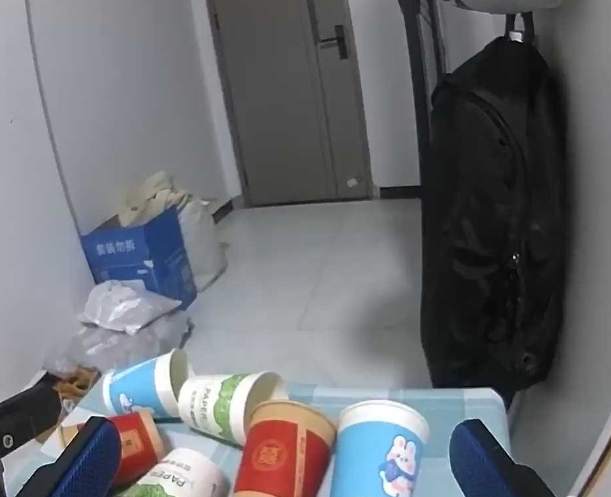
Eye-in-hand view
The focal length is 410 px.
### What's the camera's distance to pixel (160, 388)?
about 13.7 inches

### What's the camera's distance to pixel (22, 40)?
about 40.2 inches

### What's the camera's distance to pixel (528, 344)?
about 16.1 inches

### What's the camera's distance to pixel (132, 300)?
about 49.5 inches

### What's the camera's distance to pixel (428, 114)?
about 35.7 inches

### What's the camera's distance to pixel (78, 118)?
about 53.3 inches

